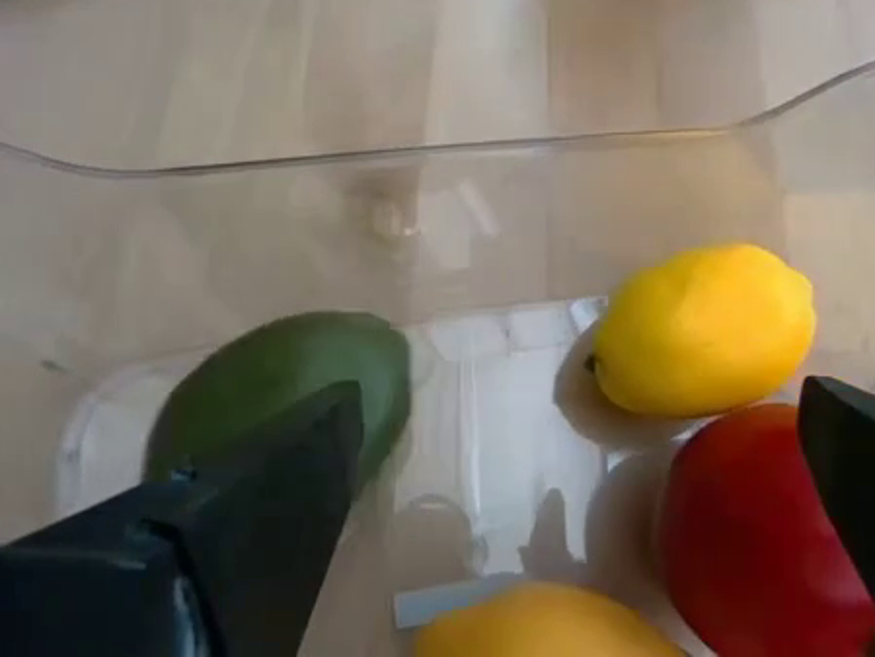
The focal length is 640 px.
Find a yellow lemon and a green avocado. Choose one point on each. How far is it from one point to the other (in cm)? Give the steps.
Yellow lemon: at (702, 344), depth ≈ 17.0 cm
Green avocado: at (322, 347), depth ≈ 15.2 cm
Gap in the image plane ≈ 9.6 cm
Depth gap = 17.0 − 15.2 = 1.8 cm
Straight-line distance = √(gap in the image plane² + depth gap²) = √(9.6² + 1.8²) = 9.8 cm
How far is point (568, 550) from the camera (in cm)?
19.2
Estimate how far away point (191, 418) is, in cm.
14.0
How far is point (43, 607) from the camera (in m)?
0.045
